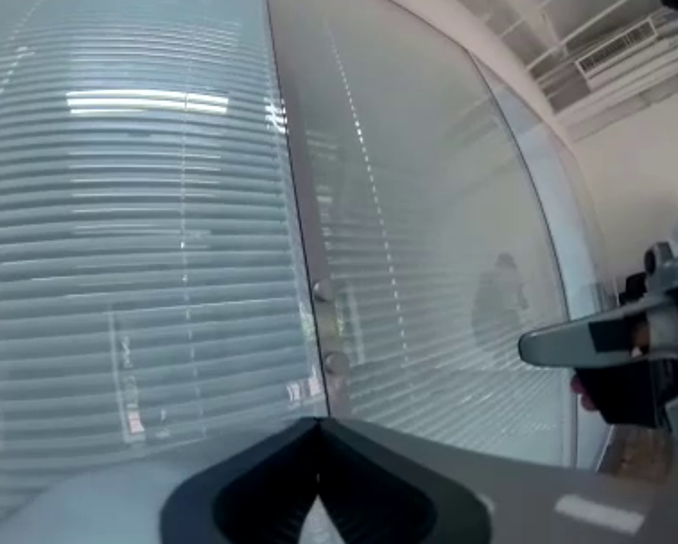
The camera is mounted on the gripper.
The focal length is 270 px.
Please report the distance between the lens and point x=379, y=42.
Answer:
~0.600 m
Please report the distance between the lens and point x=104, y=376.
Answer:
~0.189 m
Please report the distance between the lens and point x=399, y=214.
Answer:
~0.445 m
Please report the distance between the lens and point x=350, y=280.
Answer:
~0.363 m
Please report the distance between the lens and point x=386, y=160.
Answer:
~0.466 m
Please report the distance between the lens and point x=85, y=307.
Answer:
~0.194 m
